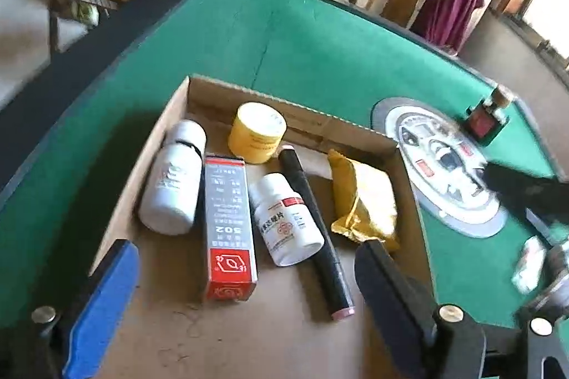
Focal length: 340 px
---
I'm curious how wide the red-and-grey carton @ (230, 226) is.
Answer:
~2.8 centimetres.
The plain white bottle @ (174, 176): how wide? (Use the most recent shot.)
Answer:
~3.3 centimetres.
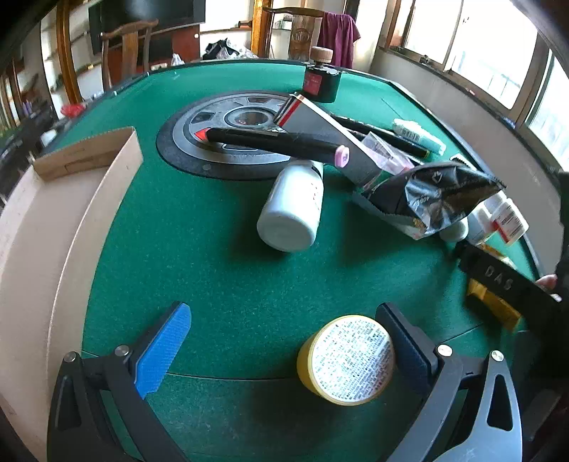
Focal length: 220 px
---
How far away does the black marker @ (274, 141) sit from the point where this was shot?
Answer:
~16.0 centimetres.
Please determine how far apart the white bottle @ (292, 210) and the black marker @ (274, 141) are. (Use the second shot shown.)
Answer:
~7.6 centimetres.
